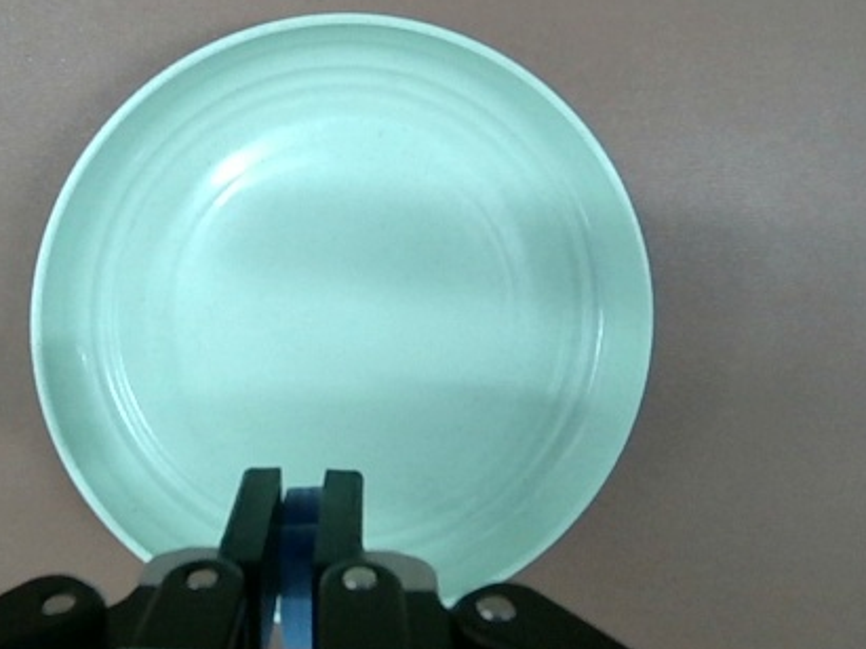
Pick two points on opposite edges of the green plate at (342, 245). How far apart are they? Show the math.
Real size ≈ 19.7 cm
Opposite edges: (39, 257), (650, 337)
Apparent size = √((650 - 39)² + (337 - 257)²) = 616 px
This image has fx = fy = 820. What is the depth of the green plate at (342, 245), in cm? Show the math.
Depth = focal length × real size / apparent size = 820 × 19.7 / 616 = 26.2 cm
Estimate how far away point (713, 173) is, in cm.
29.5
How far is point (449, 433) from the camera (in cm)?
28.7
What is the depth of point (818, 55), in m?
0.294
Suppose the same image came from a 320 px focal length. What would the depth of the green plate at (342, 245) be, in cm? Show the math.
Depth = focal length × real size / apparent size = 320 × 19.7 / 616 = 10.2 cm
